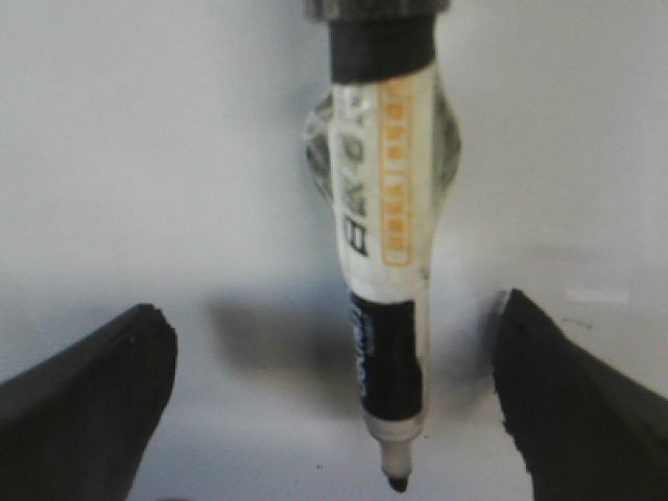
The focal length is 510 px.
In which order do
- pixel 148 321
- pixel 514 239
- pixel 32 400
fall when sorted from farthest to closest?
pixel 514 239, pixel 148 321, pixel 32 400

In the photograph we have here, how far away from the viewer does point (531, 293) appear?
0.125 metres

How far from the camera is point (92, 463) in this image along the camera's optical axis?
0.079 meters

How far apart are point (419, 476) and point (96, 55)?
0.467 ft

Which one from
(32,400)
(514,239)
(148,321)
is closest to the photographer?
(32,400)

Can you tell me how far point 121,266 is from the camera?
0.132 metres

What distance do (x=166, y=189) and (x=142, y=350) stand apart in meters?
0.041

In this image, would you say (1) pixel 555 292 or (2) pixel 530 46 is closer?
(2) pixel 530 46

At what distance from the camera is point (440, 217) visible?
0.118 m

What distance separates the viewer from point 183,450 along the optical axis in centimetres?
16.3

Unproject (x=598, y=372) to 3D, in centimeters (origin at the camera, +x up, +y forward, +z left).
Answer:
(-2.2, 7.9, -4.0)

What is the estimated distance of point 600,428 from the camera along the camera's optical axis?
0.073 meters

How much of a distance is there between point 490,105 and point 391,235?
0.125 feet

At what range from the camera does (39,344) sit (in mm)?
147

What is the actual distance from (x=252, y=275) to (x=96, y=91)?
55mm

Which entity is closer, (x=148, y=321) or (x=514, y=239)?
(x=148, y=321)

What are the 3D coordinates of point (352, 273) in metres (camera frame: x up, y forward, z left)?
(-0.009, 0.097, -0.003)

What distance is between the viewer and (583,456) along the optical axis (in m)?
0.077

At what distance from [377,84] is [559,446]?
2.56 inches

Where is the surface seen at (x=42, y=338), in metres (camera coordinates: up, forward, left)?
(-0.031, 0.145, 0.082)

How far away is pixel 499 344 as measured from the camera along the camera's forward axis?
110mm

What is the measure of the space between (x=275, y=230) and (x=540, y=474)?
7.4 cm
